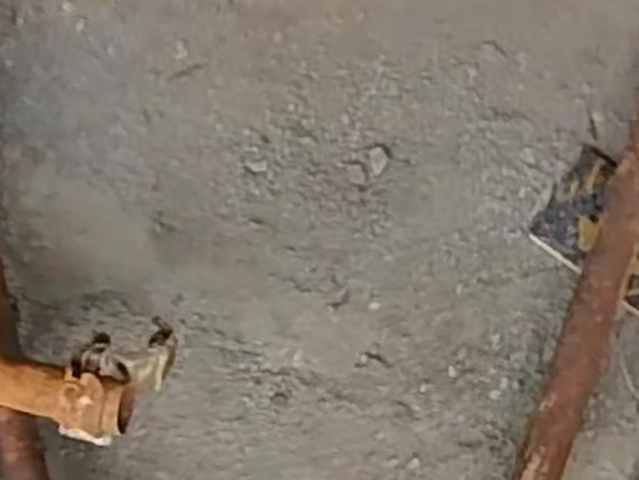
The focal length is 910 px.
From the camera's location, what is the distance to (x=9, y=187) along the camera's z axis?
41.41 inches

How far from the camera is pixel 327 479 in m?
1.003

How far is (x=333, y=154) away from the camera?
1.067m

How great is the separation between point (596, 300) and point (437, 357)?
0.182 metres

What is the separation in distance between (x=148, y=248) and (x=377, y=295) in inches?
10.62

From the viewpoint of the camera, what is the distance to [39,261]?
103.7cm

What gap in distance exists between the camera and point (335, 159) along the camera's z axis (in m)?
1.065

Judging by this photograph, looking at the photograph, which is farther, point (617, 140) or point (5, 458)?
point (617, 140)

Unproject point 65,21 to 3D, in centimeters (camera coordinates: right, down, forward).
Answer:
(-30.7, -26.4, 109.0)

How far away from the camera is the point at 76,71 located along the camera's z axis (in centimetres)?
107.8

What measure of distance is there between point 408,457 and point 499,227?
278 mm

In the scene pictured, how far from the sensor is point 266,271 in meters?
1.042

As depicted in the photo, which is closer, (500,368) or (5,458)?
(5,458)

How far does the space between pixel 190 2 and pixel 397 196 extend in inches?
14.36

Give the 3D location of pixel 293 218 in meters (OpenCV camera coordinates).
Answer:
(-0.030, -0.025, 1.052)

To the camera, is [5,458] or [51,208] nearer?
[5,458]

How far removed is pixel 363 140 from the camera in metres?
1.073

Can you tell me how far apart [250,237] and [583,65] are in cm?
44.7

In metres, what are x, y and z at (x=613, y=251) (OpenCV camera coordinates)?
(0.318, 0.012, 1.007)

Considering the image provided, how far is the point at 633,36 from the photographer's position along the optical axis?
3.664 feet

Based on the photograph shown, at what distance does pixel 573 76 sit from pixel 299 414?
51.0cm
